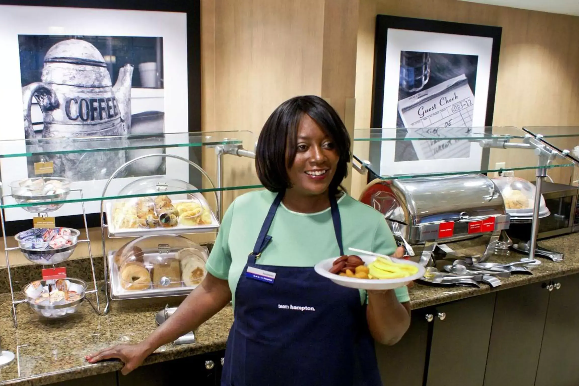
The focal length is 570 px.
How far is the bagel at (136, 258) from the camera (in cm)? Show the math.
Edge pixels: (114, 259), (143, 252)
Actual span ≈ 11.5 cm
Span in pixels = √((143 - 114)² + (259 - 252)²) = 30 px
Depth = focal length · actual span / span in pixels = 570 · 11.5 / 30 = 218.5 cm
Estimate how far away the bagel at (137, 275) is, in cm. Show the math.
Edge pixels: (119, 275), (150, 275)
Actual span ≈ 11.3 cm
Span in pixels = 150 - 119 = 31 px
Depth = focal length · actual span / span in pixels = 570 · 11.3 / 31 = 207.8 cm
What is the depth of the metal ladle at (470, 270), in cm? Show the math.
Edge pixels: (443, 268), (509, 272)
Actual span ≈ 28.6 cm
Span in pixels = √((509 - 443)² + (272 - 268)²) = 66 px
Depth = focal length · actual span / span in pixels = 570 · 28.6 / 66 = 247.0 cm
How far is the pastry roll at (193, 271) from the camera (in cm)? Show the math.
Edge pixels: (193, 256), (193, 286)
Actual span ≈ 11.4 cm
Span in pixels = 286 - 256 = 30 px
Depth = focal length · actual span / span in pixels = 570 · 11.4 / 30 = 216.6 cm
